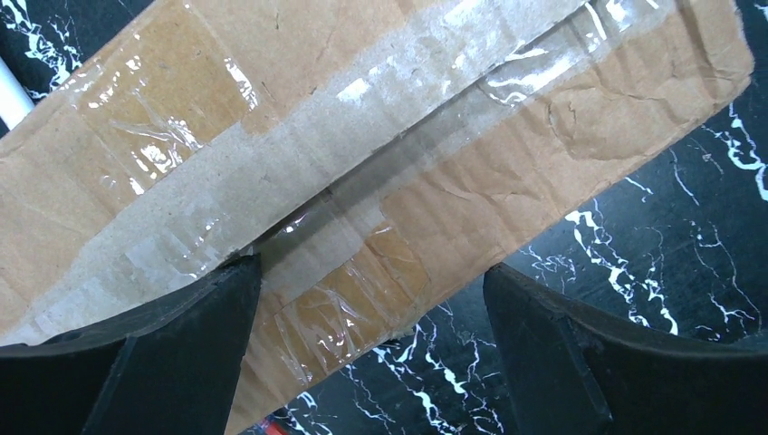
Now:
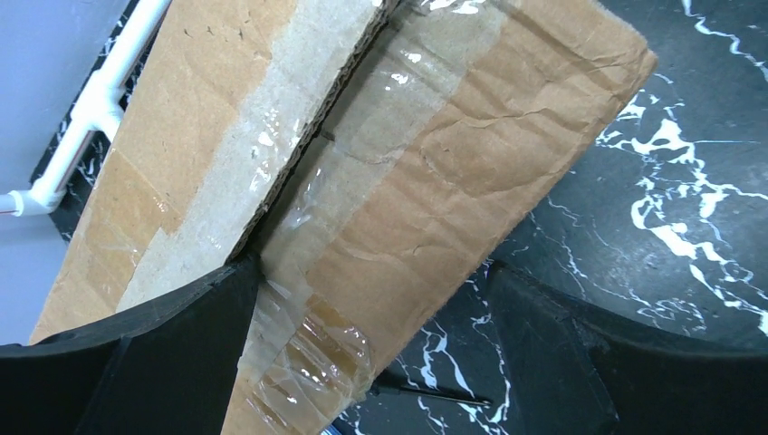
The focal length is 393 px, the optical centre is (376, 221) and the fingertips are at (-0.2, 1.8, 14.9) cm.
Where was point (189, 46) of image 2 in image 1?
out of view
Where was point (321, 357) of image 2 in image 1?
[372, 288]
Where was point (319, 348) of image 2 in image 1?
[371, 278]
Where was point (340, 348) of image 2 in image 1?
[395, 281]
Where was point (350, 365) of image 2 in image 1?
[402, 299]
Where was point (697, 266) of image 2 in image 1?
[579, 231]
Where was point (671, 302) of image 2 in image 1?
[556, 257]
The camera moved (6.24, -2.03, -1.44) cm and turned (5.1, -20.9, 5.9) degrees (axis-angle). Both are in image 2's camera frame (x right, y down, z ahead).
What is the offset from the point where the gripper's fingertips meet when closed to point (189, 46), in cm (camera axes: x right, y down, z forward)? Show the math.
Match in image 1: out of view, so can't triangulate
Depth ≈ 12.0 cm
Right of the camera = (x − centre x) × depth ÷ focal length = (189 − 376) × 12.0 ÷ 393 = -5.7 cm
Down from the camera = (y − centre y) × depth ÷ focal length = (46 − 221) × 12.0 ÷ 393 = -5.3 cm
Offset = (right, down, depth) − fingertips = (-5.7, -5.3, 12.0) − (-0.2, 1.8, 14.9) = (-5.5, -7.1, -2.9) cm
Between the fingers? no
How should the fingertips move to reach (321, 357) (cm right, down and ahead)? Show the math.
Match in image 1: (372, 288)
Lens distortion: small
With the camera's turn undone = (372, 288) rotated by (-5.1, 20.9, -5.9) degrees = (533, 323)
Disparity in x = 533 − 321 = 212 px
Pixels from centre = 533 − 376 = 157 px
Depth = (focal length × move right − pixels from centre × move ahead) ÷ disparity = (393 × 6.24 − 157 × (-1.44)) ÷ 212 = (2452.32 − (-226.08)) ÷ 212 = 2678.4 ÷ 212 = 12.6 cm
Right of the camera = (x − centre x) × depth ÷ focal length = (321 − 376) × 12.6 ÷ 393 = -1.8 cm
Down from the camera = (y − centre y) × depth ÷ focal length = (357 − 221) × 12.6 ÷ 393 = 4.4 cm
Offset = (right, down, depth) − fingertips = (-1.8, 4.4, 12.6) − (-0.2, 1.8, 14.9) = (-1.6, 2.6, -2.3) cm
Between the fingers? maybe
